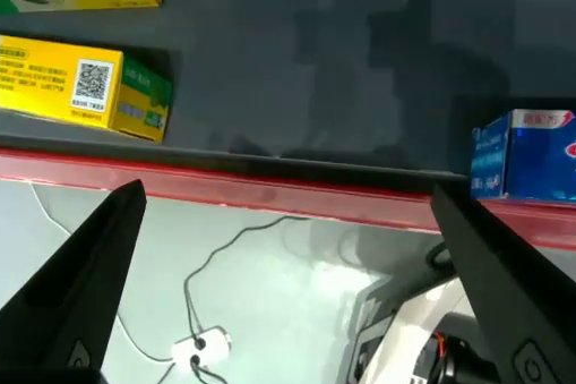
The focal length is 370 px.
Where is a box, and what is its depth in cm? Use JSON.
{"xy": [74, 84], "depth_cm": 16.7}
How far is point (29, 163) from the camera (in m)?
0.23
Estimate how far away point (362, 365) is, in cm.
87.2
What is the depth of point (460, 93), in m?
0.17
